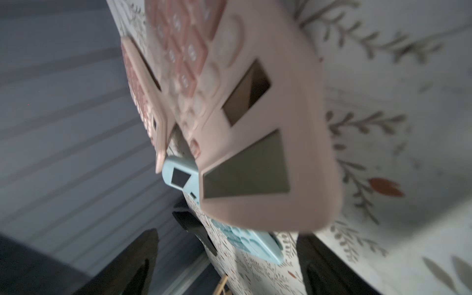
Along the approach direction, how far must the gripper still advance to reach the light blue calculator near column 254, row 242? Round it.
approx. 4 centimetres
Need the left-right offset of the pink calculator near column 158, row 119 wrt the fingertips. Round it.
8 centimetres left
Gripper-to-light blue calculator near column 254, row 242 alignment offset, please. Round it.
2 centimetres right and 6 centimetres down
